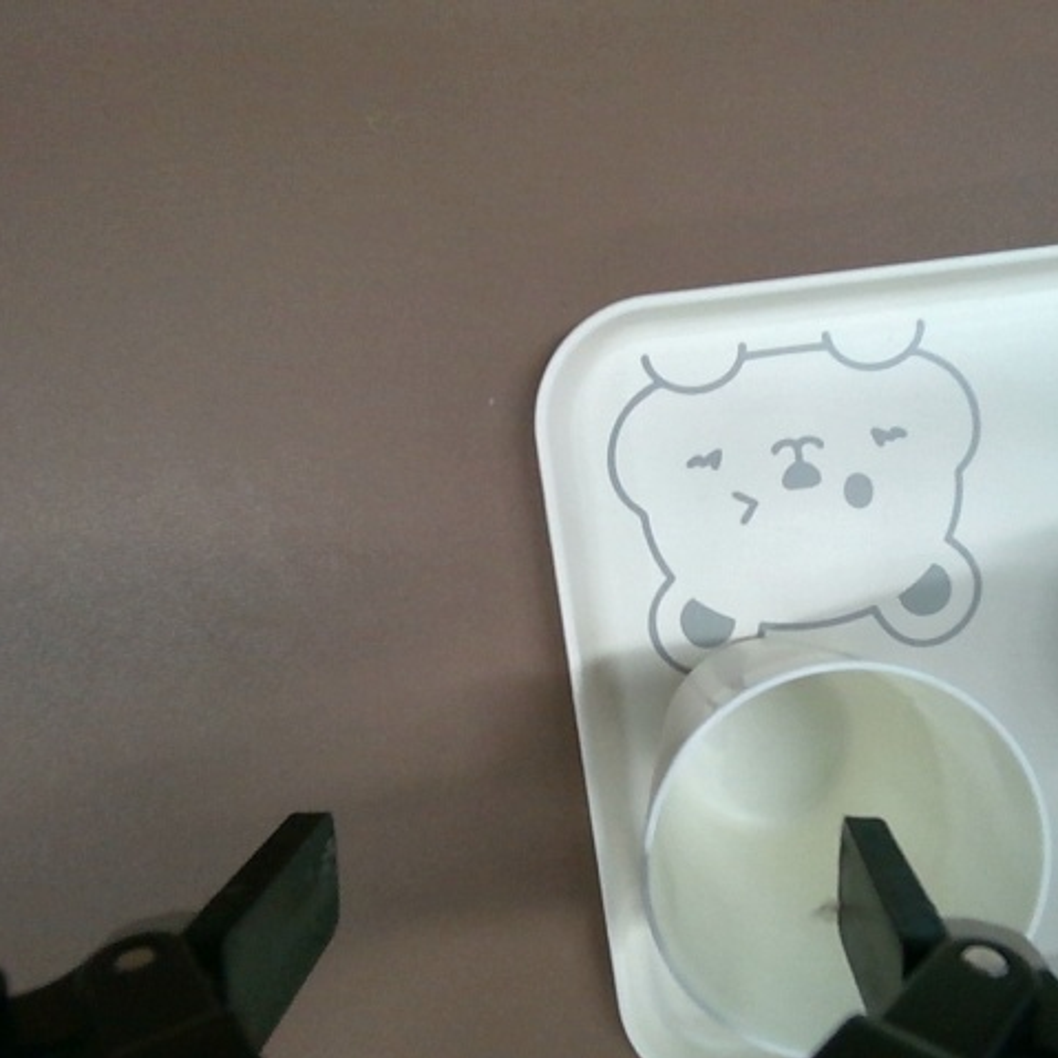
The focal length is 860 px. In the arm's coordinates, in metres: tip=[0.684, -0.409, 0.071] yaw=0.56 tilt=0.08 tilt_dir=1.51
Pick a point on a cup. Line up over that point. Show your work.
Cup: pixel (756, 851)
Where the gripper would land: (592, 761)
Offset right in the picture ≈ 0.044 m
Offset up in the picture ≈ -0.025 m
Picture right, in the arm's axes = (cos(yaw), sin(yaw)) = (cos(0.56), sin(0.56)) = (0.847, 0.531)
Picture up, in the arm's axes = (-sin(yaw), cos(yaw)) = (-0.531, 0.847)
Move = offset right · picture right + offset up · picture up = 0.044 · (0.847, 0.531) + (-0.025) · (-0.531, 0.847) = (0.051, 0.002) m
New position = tip + move = (0.684, -0.409) + (0.051, 0.002) = (0.735, -0.407) m
Distance to move = √(0.051² + 0.002²) = 0.051 m
Lined up already (within 0.02 m)? 0.051 ≥ 0.02, so no
